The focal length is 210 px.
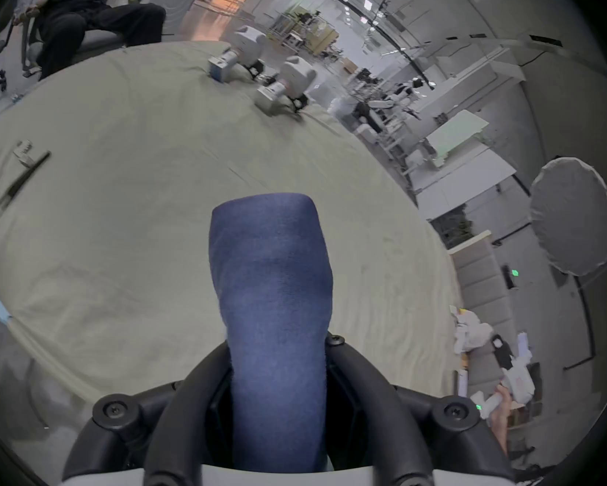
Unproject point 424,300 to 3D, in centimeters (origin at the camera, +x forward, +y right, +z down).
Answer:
(67.4, 44.9, 21.3)

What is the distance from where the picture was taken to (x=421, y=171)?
145.92 inches

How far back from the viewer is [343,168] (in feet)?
2.137

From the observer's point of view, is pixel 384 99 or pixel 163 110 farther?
pixel 384 99

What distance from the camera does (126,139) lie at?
21.5 cm

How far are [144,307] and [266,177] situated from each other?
0.997 feet

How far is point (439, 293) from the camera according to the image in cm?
84.2

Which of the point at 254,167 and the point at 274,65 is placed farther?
the point at 274,65

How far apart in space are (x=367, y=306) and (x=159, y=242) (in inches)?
15.79

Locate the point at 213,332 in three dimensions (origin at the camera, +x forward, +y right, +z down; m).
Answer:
(0.211, -0.103, 0.104)

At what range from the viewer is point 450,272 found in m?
1.167

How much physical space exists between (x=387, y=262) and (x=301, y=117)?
0.551 m

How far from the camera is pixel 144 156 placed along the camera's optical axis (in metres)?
0.229

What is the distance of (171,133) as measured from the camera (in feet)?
0.906

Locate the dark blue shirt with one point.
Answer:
(273,322)

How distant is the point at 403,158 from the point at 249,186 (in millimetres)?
5137

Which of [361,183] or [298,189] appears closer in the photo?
[298,189]

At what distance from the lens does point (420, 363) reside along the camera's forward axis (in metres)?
0.499
